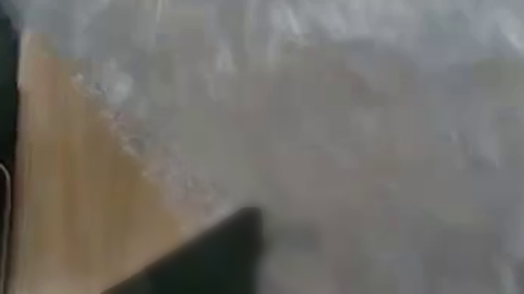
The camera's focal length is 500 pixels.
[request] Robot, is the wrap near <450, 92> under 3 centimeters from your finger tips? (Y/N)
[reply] N.
